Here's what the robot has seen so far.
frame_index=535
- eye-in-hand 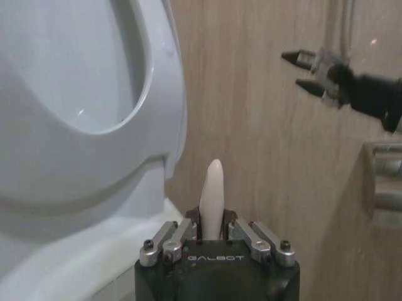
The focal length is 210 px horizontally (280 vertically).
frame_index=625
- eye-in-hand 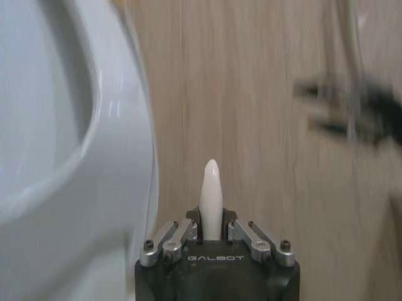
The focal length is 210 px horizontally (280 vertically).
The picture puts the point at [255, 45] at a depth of twenty-one inches.
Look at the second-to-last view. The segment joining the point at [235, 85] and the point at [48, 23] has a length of nineteen inches.
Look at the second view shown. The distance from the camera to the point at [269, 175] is twenty inches.
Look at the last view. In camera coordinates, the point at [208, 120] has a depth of twenty-three inches.
